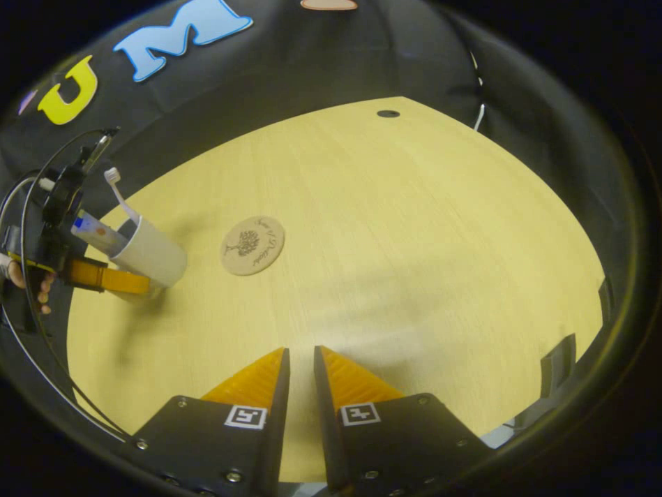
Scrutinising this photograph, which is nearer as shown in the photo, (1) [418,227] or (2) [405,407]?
(2) [405,407]

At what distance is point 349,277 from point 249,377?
0.145m

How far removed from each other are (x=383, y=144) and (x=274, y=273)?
0.301m

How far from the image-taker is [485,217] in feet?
0.751

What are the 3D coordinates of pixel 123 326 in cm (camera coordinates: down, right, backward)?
(13.4, -32.5, -23.1)

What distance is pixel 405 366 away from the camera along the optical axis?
6.28 inches

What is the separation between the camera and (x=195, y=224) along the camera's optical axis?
32.6 cm

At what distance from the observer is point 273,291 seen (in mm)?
225

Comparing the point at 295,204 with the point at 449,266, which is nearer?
the point at 449,266

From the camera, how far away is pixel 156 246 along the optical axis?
0.220 meters

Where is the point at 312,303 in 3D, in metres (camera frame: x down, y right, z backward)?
(0.058, -0.017, -0.210)

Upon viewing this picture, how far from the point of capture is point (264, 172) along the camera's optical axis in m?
0.372

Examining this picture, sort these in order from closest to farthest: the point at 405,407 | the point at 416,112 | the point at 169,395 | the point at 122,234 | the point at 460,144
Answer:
the point at 405,407
the point at 169,395
the point at 122,234
the point at 460,144
the point at 416,112

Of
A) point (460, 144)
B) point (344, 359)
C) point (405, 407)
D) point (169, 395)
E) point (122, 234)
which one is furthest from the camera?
point (460, 144)

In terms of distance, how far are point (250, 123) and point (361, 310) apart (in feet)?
1.914

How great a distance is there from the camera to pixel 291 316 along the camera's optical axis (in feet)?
0.673

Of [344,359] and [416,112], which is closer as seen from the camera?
[344,359]

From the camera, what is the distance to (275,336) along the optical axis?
7.66 inches

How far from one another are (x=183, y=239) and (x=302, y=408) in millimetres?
316

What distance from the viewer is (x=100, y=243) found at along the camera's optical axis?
0.525 ft

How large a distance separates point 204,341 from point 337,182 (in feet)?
0.929

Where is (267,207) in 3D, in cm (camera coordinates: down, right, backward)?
(-6.7, -8.6, -30.9)

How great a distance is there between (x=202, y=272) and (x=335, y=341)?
7.58 inches
